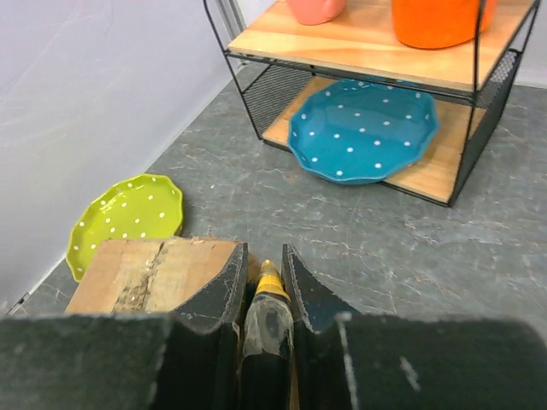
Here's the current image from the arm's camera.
Which is nearer to us in this shot, the spot at pixel (436,135) or the spot at pixel (121,219)?
spot at pixel (436,135)
At what distance from the camera does the spot at pixel (335,370) appear in cm? Roughly is fine. Number only.
4
What's the distance between the spot at pixel (386,68) and the spot at pixel (436,135) in cm? Roughly is fine. Number only.
17
Out of the spot at pixel (320,142) and the spot at pixel (240,319), which is closer in?
spot at pixel (240,319)
Check which of the spot at pixel (386,68) and the spot at pixel (145,110) is farther from the camera.
spot at pixel (145,110)
